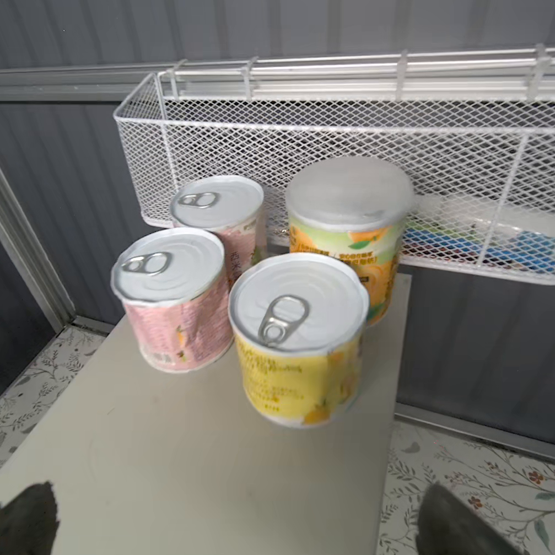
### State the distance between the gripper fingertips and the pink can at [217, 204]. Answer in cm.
around 22.5 cm

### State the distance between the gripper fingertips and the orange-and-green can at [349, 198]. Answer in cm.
around 17.5 cm

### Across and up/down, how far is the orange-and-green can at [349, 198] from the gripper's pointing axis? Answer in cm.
6.9 cm to the right, 3.7 cm up

